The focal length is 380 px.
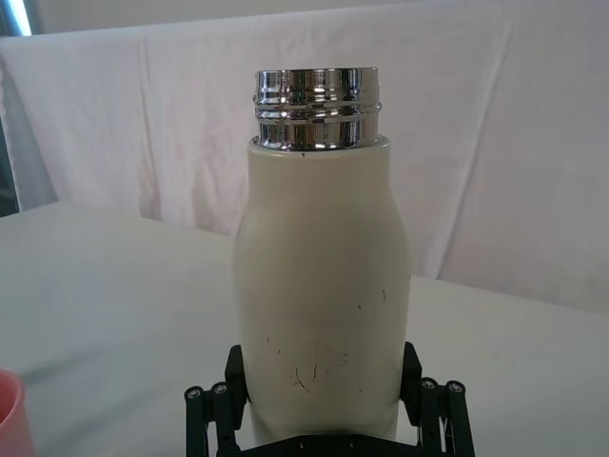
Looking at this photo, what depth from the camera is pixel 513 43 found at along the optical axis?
384 millimetres

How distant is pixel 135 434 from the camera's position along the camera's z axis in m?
0.25

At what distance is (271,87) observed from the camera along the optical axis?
4.37 inches

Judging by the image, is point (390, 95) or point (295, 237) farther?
point (390, 95)

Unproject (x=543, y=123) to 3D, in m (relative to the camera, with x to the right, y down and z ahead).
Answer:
(0.251, -0.119, 0.396)

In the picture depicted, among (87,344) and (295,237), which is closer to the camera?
(295,237)

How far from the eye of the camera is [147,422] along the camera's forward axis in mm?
264

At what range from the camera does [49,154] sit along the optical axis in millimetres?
805

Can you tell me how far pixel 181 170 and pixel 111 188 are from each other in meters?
0.20

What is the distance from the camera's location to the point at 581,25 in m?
0.36

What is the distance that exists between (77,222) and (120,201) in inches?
4.94

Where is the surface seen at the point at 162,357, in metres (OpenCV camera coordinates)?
(-0.127, 0.108, 0.326)

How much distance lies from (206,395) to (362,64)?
1.396ft

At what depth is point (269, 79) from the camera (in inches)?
4.37

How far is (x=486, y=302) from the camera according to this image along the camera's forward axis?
40.5 centimetres

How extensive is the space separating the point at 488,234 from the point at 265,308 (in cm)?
40.4

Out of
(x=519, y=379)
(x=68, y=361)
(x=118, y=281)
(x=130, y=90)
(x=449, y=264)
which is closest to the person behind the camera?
(x=519, y=379)

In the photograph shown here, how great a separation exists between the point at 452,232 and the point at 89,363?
0.42m

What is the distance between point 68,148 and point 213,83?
0.41 m

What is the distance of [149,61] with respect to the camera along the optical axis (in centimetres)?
60.6

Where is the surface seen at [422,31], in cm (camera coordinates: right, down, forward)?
(12.8, -22.8, 41.8)

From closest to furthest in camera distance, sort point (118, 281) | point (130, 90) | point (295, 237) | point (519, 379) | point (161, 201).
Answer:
1. point (295, 237)
2. point (519, 379)
3. point (118, 281)
4. point (130, 90)
5. point (161, 201)

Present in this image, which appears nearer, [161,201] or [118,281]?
[118,281]
